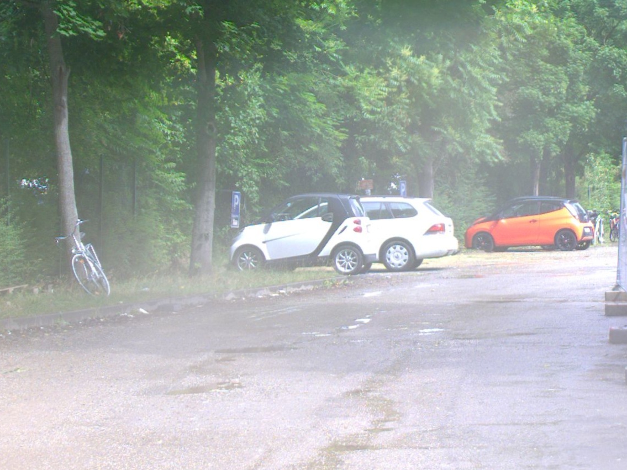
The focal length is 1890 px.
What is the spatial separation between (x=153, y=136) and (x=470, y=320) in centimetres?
1687

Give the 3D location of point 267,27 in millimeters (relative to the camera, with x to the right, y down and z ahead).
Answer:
(-617, -2783, 25510)

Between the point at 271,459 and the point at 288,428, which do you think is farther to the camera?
the point at 288,428

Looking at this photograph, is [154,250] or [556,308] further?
[154,250]

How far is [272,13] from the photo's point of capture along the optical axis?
25631 millimetres

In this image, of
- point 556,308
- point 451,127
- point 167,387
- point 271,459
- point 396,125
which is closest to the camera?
point 271,459

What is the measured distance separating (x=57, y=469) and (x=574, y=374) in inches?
219

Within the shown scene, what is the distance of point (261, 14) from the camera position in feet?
86.4

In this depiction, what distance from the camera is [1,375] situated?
50.5 ft

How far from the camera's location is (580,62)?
204 feet

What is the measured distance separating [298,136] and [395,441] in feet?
103

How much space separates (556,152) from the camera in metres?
60.7

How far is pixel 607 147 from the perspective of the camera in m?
66.0

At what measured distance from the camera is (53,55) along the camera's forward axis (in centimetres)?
2723

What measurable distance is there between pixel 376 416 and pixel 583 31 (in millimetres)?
50660

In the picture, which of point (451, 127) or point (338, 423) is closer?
point (338, 423)

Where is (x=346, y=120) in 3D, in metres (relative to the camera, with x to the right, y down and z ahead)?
(0.70, -2.47, 40.90)

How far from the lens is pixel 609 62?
62.9 m

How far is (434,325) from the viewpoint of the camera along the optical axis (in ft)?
66.1

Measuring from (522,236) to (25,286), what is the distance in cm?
2837

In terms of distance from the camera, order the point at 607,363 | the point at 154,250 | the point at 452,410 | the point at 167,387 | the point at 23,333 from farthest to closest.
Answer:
the point at 154,250, the point at 23,333, the point at 607,363, the point at 167,387, the point at 452,410

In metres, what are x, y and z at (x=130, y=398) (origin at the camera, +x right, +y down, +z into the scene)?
(-1.33, 1.19, 13.77)

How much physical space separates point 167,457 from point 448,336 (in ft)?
26.0
